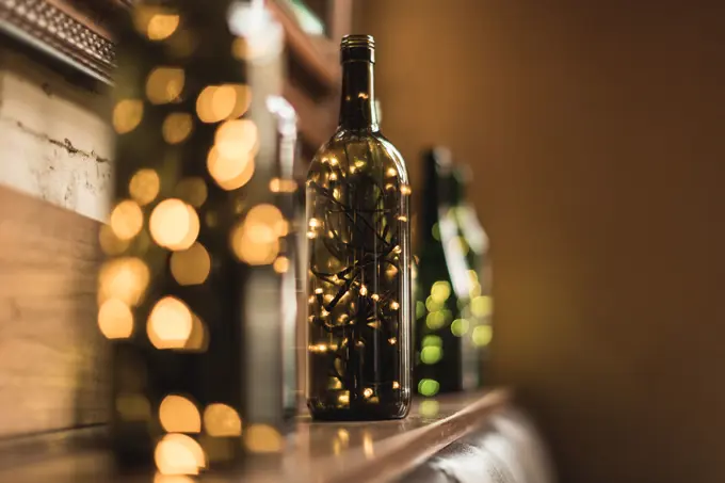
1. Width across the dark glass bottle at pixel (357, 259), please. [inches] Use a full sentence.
The breadth of the dark glass bottle at pixel (357, 259) is about 3 inches.
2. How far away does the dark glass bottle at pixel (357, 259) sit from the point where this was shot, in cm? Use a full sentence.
From the viewpoint of this photo, the dark glass bottle at pixel (357, 259) is 98 centimetres away.
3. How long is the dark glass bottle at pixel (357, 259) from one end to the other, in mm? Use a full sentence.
Based on the photo, the length of the dark glass bottle at pixel (357, 259) is estimated at 298 millimetres.
